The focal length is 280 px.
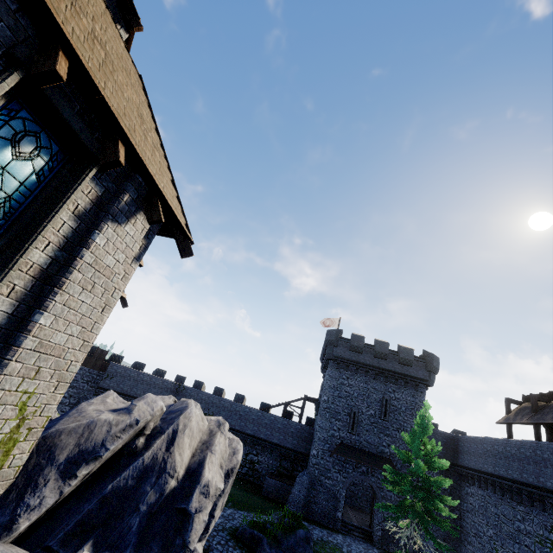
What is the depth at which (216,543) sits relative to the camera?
45.3 feet

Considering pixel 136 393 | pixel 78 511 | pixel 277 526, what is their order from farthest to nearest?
pixel 136 393
pixel 277 526
pixel 78 511

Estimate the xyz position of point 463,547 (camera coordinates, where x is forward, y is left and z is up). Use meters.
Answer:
(23.83, -16.12, -23.34)

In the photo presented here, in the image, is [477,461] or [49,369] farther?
[477,461]

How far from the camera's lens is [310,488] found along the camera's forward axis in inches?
985

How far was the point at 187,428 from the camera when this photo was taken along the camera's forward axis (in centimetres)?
691

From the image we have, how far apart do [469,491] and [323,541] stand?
14616 mm

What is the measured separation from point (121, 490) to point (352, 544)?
24234 millimetres

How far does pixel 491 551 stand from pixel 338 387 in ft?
50.9

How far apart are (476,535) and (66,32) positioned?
119 feet

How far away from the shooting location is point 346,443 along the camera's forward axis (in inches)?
1045

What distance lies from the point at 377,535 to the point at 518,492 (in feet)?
37.5

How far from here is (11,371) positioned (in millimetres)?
3857

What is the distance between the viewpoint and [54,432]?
5.16m

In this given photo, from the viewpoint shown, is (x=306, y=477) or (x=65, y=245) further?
(x=306, y=477)

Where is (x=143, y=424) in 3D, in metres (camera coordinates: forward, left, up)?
(6.16, 2.97, -3.30)

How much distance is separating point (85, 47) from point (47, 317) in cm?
395

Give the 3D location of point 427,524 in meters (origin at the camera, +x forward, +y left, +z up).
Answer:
(15.93, -8.69, -14.31)

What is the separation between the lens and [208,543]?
1346 centimetres

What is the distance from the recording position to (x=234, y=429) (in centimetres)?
3067

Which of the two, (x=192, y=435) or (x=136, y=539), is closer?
(x=136, y=539)

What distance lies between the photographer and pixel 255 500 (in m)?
23.3

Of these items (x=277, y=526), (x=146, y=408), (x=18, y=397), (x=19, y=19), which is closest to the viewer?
(x=19, y=19)
